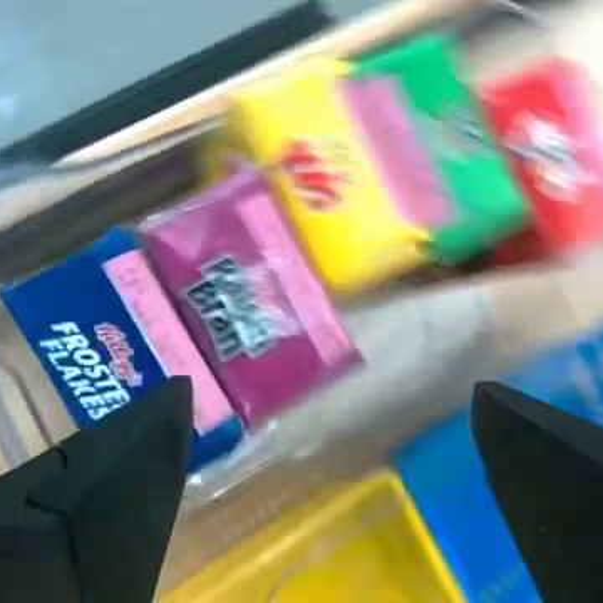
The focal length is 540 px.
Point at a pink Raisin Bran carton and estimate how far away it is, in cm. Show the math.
Position in the image: (238, 278)
Endpoints: (193, 196), (304, 392)
Size in the image = √((304 − 193)² + (392 − 196)²) = 225 px
Physical size ≈ 6.5 cm
Depth = focal length × physical size ÷ size in the image = 540 × 6.5 ÷ 225 = 15.6 cm
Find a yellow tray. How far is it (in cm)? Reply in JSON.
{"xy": [345, 551], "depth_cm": 28.1}
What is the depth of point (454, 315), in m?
0.318
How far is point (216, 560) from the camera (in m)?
0.258
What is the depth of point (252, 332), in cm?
15.5
